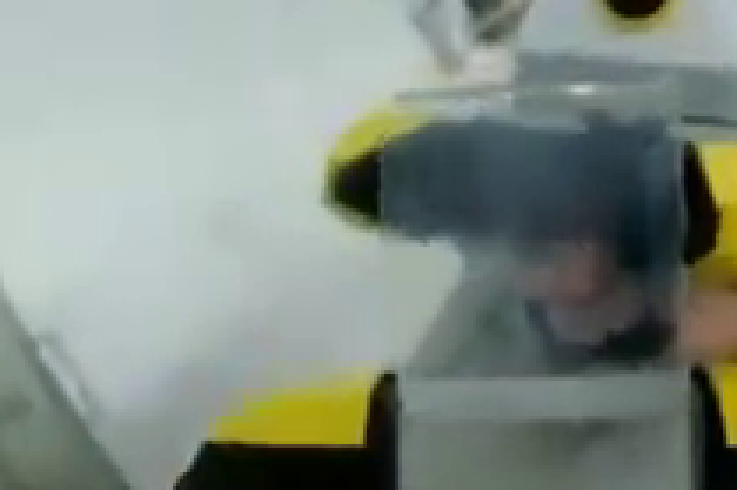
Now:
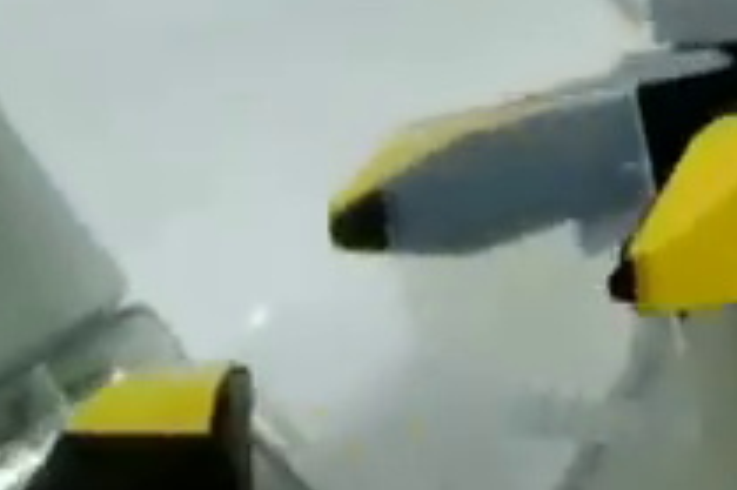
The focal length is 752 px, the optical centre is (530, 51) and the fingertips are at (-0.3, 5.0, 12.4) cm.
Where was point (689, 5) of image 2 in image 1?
[559, 69]
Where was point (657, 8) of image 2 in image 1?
[527, 66]
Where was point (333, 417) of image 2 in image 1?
[131, 393]
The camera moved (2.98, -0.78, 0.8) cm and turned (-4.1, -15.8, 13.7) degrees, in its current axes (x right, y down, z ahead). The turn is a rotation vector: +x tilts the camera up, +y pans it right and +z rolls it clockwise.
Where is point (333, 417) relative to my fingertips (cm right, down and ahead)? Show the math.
In image 1: (131, 393)
Lens distortion: too large to triangulate
Depth by eye ≈ 29.6 cm
Right of the camera ≈ -8.8 cm
Down from the camera ≈ 16.2 cm
Offset = (right, down, depth) − fingertips = (-8.8, 16.2, 29.6) − (-0.3, 5.0, 12.4) = (-8.5, 11.2, 17.2) cm
Would closing now pinch that exact spot? no
